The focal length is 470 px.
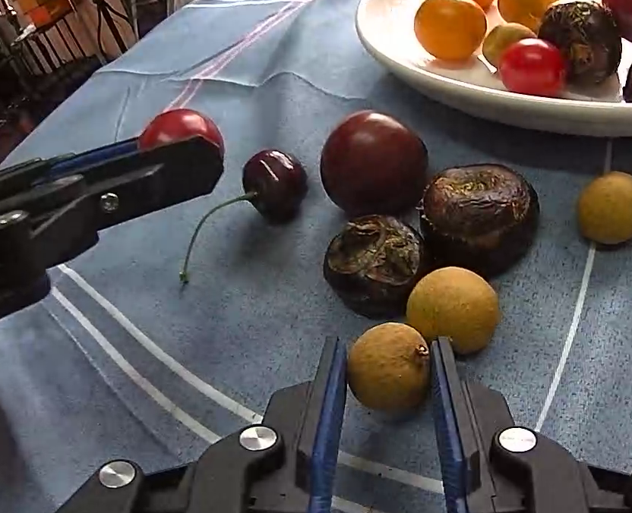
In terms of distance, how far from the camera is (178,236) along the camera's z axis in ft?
0.71

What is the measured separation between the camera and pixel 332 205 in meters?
0.20

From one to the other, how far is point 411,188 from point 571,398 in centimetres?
9.2

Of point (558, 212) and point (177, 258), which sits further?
point (177, 258)

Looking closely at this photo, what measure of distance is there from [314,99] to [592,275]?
17.2 cm

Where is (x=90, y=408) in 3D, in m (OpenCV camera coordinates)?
(-0.093, 0.061, 0.167)

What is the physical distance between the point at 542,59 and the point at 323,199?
0.11m

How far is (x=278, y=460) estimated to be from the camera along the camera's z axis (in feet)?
0.26

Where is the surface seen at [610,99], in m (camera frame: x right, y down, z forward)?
(0.131, -0.071, 0.172)

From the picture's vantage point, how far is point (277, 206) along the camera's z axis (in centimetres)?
19.2

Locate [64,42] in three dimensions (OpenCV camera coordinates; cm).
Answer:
(-173.1, -136.0, 255.3)

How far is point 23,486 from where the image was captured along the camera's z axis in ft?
0.44

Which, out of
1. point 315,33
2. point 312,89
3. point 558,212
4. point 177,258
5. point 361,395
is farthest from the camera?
point 315,33

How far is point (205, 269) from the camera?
0.20 metres

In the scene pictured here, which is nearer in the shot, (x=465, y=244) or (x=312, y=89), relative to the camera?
(x=465, y=244)

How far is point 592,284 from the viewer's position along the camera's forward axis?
0.13 metres

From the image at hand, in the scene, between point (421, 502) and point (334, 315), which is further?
point (334, 315)

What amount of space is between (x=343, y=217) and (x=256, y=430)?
0.12 m

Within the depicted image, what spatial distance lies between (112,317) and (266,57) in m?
0.21

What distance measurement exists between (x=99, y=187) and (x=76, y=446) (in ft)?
0.35

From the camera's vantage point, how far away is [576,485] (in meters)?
0.06

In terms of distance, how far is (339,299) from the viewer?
16.5 cm

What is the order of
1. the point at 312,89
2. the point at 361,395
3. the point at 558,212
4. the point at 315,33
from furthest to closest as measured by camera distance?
the point at 315,33, the point at 312,89, the point at 558,212, the point at 361,395
